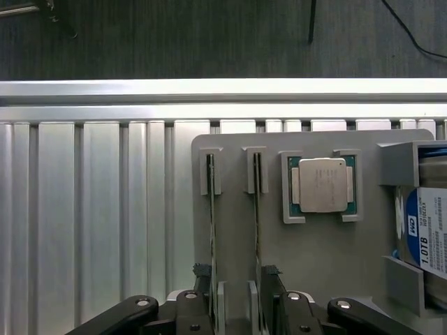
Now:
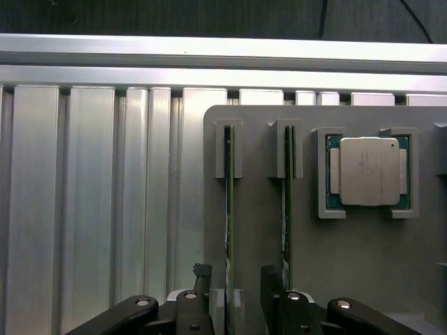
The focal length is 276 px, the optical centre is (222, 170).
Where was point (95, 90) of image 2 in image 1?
[103, 124]
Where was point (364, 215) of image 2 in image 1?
[321, 219]
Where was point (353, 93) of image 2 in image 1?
[312, 121]
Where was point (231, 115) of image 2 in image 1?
[212, 143]
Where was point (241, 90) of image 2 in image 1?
[221, 121]
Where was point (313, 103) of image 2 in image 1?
[280, 130]
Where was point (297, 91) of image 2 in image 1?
[266, 120]
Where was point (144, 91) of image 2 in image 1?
[143, 124]
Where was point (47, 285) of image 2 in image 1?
[69, 282]
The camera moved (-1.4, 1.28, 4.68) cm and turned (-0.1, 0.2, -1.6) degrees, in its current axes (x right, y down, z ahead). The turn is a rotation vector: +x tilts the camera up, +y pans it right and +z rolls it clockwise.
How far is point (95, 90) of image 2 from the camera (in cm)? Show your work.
Same point in image 1: (103, 124)
Lens distortion: small
Without the rotation = (103, 124) rotated by (0.1, -0.2, 1.6) degrees = (103, 120)
Parallax in y = 120 - 90 = 30 px
Pixels from centre = 120 - 170 = -50 px
Depth = (focal length * move down - pixels from centre * move ahead) / parallax = (276 * 1.28 - (-50) * 4.68) / 30 = (353.28 - (-234)) / 30 = 587.28 / 30 = 19.6 cm
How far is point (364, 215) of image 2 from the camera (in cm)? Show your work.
Same point in image 1: (321, 219)
Lens distortion: small
Without the rotation = (321, 219) rotated by (0.1, -0.2, 1.6) degrees = (318, 221)
Parallax in x = 318 - 364 = -46 px
Pixels from centre = 318 - 222 = 96 px
Depth = (focal length * move right - pixels from centre * move ahead) / parallax = (276 * (-1.4) - 96 * 4.68) / (-46) = (-386.4 - 449.28) / (-46) = -835.68 / (-46) = 18.2 cm
